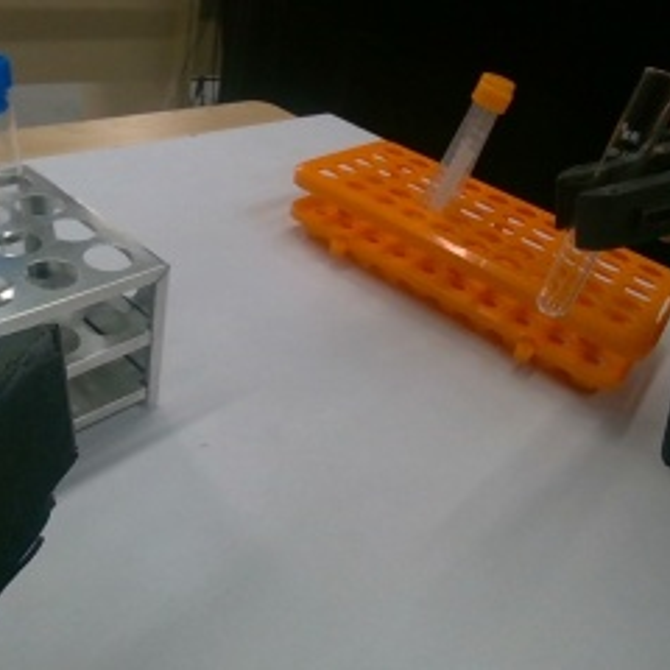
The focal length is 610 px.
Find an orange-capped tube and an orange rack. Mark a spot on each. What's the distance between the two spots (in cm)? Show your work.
Orange-capped tube: at (495, 87), depth ≈ 34.7 cm
Orange rack: at (467, 255), depth ≈ 35.7 cm
Difference in the image plane ≈ 9.6 cm
Depth difference = 35.7 - 34.7 = 1.0 cm
Straight-line distance = sqrt(difference in the image plane^2 + depth difference^2) = sqrt(9.6^2 + 1.0^2) = 9.7 cm
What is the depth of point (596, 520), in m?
0.28
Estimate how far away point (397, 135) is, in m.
1.35
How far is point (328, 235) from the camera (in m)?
0.41
